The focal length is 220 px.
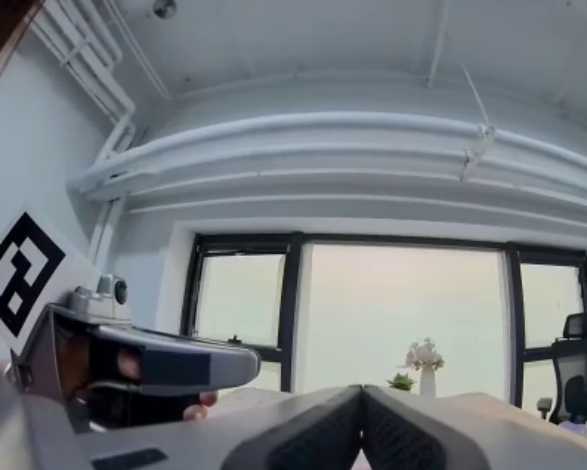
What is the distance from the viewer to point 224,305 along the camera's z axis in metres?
1.797

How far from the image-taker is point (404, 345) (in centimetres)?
128.8

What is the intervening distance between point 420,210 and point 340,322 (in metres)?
0.963

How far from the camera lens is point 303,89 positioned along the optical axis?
1.858m

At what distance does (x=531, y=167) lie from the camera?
2.744 ft

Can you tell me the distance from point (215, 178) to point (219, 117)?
0.808m

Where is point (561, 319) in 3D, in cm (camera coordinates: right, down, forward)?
(211.9, 60.5, 87.0)

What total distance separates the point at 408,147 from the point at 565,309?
6.285 ft

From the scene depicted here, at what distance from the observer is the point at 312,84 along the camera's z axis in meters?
1.858

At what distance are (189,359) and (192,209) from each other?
6.143 ft

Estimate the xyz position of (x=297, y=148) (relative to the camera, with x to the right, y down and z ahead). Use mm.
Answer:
(11, -481, 1260)

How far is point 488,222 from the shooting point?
111.4 cm

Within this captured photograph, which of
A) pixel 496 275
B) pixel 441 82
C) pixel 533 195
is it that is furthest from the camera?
pixel 441 82

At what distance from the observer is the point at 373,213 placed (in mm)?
1363

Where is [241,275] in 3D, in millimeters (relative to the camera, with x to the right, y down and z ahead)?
(-423, 316, 1831)

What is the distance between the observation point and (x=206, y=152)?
139.6 centimetres

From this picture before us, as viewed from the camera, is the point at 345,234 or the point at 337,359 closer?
the point at 337,359

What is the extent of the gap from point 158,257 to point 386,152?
176.7 cm

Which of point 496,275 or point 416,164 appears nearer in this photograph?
point 416,164

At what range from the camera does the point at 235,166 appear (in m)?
1.436

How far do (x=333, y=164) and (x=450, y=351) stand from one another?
58.79 inches

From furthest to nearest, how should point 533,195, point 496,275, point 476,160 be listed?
point 496,275 → point 533,195 → point 476,160

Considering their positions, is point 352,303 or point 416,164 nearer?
point 416,164
